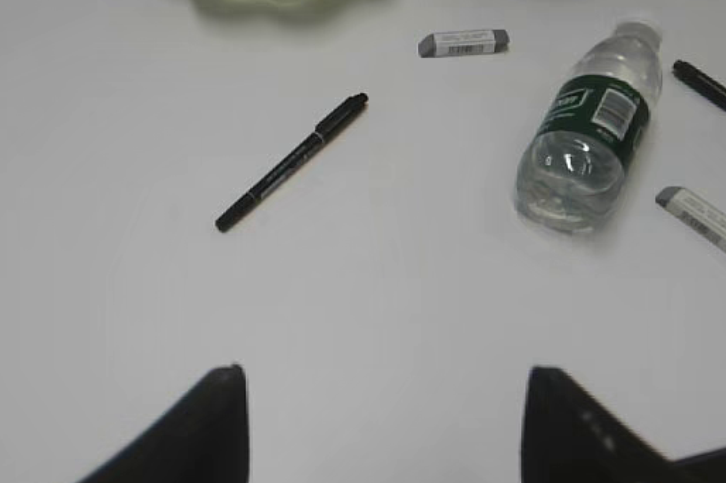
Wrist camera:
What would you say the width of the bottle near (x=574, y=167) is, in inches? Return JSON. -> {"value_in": 2.1}
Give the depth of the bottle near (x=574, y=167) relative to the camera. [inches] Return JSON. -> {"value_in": 15.4}
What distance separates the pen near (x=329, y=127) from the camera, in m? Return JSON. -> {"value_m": 0.460}
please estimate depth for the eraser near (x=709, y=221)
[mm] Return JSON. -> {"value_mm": 418}
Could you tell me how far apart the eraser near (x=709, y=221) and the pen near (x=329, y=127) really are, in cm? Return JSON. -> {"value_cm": 24.2}
